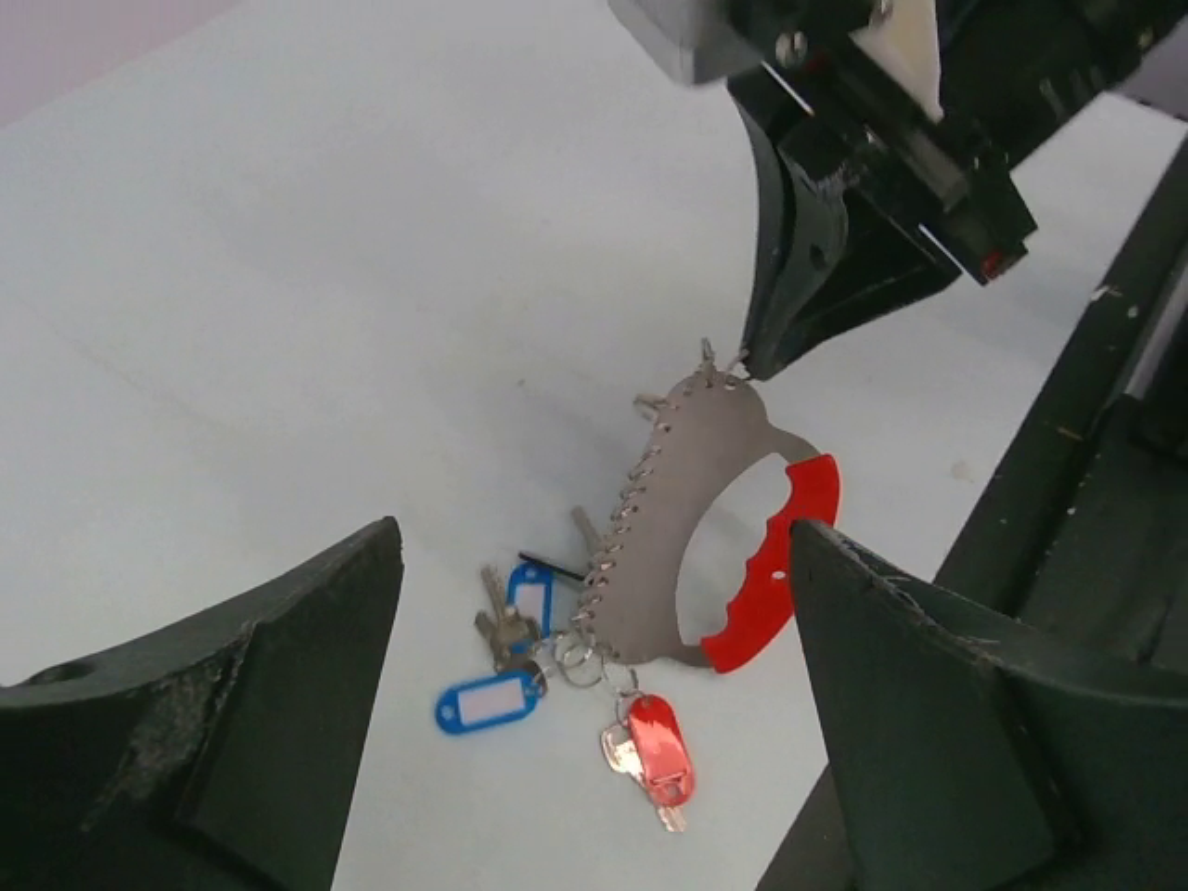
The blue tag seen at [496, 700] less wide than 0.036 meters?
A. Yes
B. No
A. Yes
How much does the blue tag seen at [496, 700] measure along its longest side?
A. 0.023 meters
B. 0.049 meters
B. 0.049 meters
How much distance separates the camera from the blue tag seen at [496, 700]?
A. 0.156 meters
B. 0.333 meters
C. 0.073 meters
B. 0.333 meters
